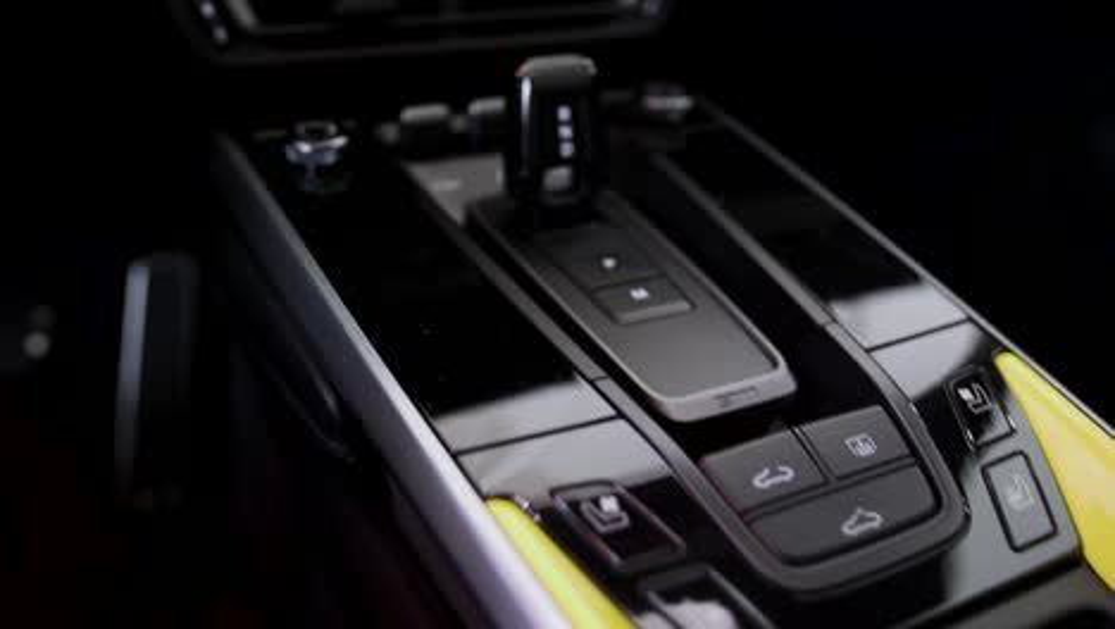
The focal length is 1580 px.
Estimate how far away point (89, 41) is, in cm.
74.5
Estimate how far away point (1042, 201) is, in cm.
77.9
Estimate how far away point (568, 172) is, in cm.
71.5
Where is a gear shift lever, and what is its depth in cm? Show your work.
Position in the image: (553, 139)
Edges: (553, 225), (556, 55)
Apparent span = √((556 − 553)² + (225 − 55)²) = 170 px
True span ≈ 7.5 cm
Distance = focal length × true span / apparent span = 1580 × 7.5 / 170 = 69.7 cm
